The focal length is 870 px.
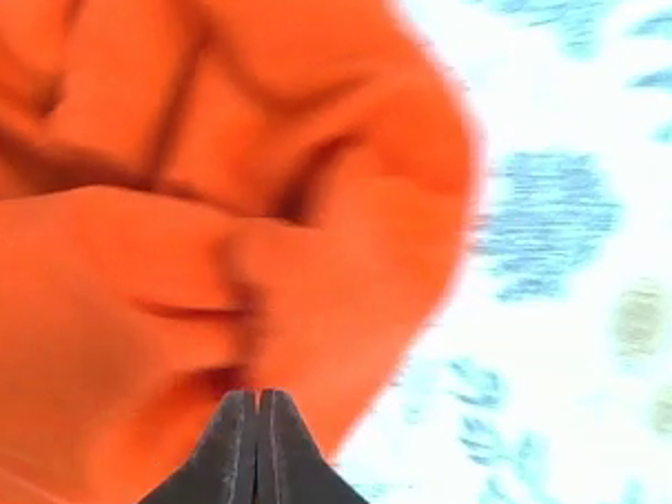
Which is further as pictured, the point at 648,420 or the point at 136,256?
the point at 648,420

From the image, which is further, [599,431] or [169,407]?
[599,431]

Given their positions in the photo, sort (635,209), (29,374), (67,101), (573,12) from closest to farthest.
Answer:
(29,374) → (67,101) → (573,12) → (635,209)

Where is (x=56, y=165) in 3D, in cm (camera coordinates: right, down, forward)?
(-7.4, -2.3, 22.8)

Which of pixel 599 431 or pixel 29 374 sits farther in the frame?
pixel 599 431

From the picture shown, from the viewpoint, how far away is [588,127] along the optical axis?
1.061 ft

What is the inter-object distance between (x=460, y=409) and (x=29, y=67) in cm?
19.0

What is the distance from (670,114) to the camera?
33.6 centimetres

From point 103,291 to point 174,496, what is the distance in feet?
0.34

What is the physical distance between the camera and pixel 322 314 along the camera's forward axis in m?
0.19

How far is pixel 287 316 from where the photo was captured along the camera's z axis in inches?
7.52

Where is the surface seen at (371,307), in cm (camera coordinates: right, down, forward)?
(0.8, 1.3, 20.3)

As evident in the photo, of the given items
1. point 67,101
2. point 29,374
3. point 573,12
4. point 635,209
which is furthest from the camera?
point 635,209

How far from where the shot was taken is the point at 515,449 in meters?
0.33

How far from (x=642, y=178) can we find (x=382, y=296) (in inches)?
6.68

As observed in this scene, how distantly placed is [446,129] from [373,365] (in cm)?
6.3

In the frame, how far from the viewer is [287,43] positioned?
22.8 cm

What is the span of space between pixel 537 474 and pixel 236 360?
7.01 inches

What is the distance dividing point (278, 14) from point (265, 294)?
0.256ft

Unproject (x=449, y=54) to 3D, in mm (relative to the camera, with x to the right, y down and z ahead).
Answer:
(37, -66, 299)

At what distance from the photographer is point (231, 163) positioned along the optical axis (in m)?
0.23

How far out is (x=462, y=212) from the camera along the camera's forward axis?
228 millimetres

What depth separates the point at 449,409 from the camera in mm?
318
